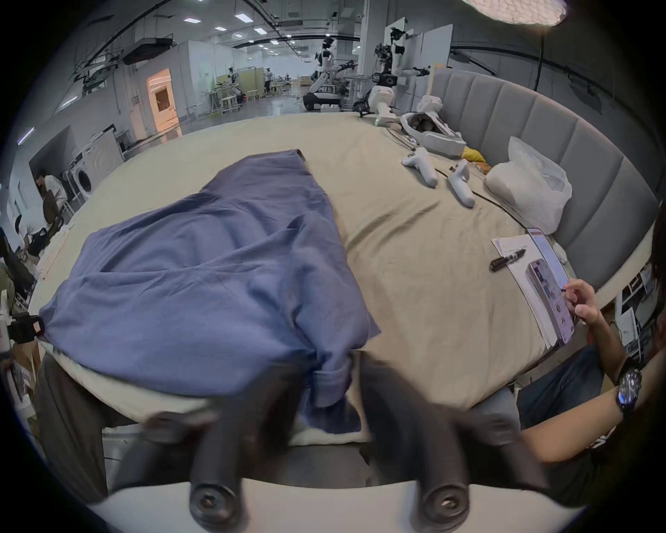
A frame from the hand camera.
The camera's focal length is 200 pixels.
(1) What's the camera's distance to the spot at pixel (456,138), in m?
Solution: 0.445 m
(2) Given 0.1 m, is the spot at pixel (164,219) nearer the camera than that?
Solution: No
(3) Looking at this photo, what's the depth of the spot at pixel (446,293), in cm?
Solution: 20.7 cm
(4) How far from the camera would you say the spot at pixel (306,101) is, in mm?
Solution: 2850 mm
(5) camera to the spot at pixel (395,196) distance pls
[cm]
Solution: 31.8 cm
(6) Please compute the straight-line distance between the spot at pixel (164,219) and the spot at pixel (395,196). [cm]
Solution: 40.8 cm
